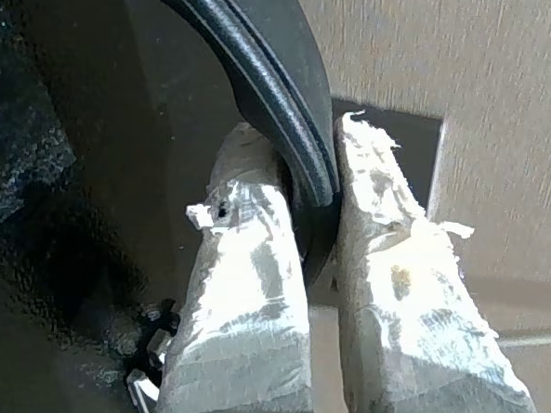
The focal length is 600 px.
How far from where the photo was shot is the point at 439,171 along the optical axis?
296 millimetres

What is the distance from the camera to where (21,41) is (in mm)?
93

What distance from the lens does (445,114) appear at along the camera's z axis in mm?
280

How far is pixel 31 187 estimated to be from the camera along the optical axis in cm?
10.2

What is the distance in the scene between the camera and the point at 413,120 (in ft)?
0.931

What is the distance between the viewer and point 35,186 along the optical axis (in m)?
0.103

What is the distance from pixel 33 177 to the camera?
102 mm
